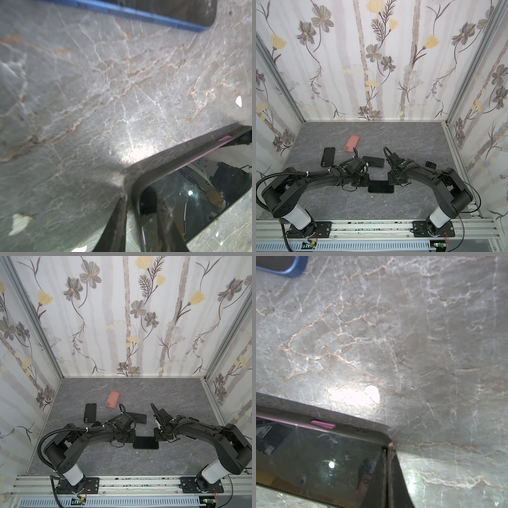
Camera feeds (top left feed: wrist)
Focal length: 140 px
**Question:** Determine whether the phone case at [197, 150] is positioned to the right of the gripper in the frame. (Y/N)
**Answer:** Y

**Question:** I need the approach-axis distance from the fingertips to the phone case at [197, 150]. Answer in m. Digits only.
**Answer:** 0.038

